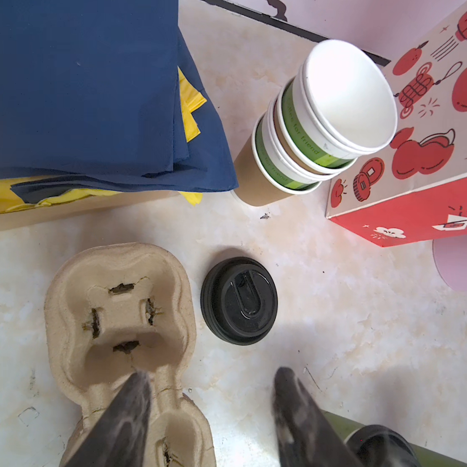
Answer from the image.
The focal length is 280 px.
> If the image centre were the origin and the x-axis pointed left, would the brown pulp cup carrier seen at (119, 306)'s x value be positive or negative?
positive
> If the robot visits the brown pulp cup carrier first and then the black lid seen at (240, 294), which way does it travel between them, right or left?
right
